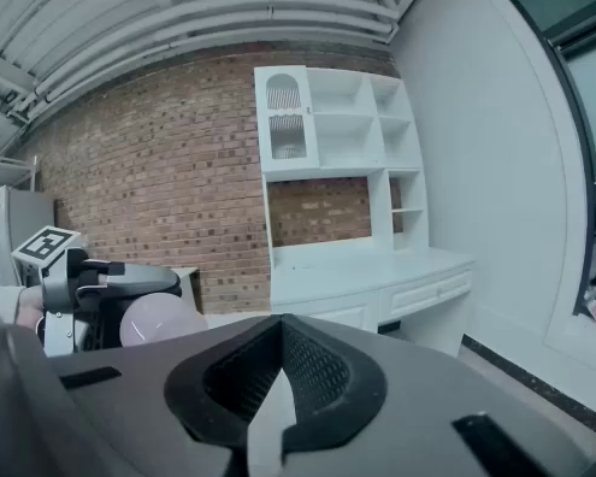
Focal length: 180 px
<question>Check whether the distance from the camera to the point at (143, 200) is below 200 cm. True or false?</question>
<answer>True.</answer>
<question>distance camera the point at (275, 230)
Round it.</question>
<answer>~122 cm.</answer>
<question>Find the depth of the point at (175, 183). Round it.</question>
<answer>~108 cm.</answer>
